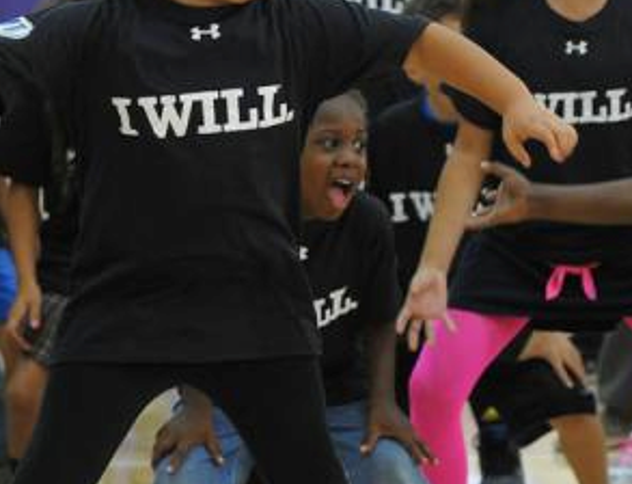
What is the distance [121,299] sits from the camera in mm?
7814

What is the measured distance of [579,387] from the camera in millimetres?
11786

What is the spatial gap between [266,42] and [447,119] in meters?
3.86

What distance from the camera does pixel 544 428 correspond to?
39.8ft

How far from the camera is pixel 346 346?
10160mm

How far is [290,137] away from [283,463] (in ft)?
1.82

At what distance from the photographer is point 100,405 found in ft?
25.6

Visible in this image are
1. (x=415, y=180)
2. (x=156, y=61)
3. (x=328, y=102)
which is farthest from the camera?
(x=415, y=180)

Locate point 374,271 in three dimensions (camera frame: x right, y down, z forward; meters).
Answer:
(0.13, 0.06, 10.07)

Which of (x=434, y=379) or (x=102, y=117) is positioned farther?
(x=434, y=379)

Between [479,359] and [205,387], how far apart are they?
2.85 m

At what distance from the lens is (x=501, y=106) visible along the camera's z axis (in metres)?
7.77

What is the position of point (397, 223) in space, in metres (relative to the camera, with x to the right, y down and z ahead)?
(0.21, -0.05, 11.72)

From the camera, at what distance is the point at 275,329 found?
25.6ft

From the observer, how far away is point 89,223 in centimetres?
789

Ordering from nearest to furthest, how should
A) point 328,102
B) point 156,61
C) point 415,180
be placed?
point 156,61 < point 328,102 < point 415,180

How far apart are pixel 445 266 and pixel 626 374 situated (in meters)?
5.14

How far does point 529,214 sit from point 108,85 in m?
1.28

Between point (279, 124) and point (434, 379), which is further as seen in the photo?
point (434, 379)

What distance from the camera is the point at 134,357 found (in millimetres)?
7739

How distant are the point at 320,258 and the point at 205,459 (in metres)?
0.52

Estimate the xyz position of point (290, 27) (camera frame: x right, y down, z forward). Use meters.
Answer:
(-0.04, -0.36, 7.91)

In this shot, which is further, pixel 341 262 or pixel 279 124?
pixel 341 262
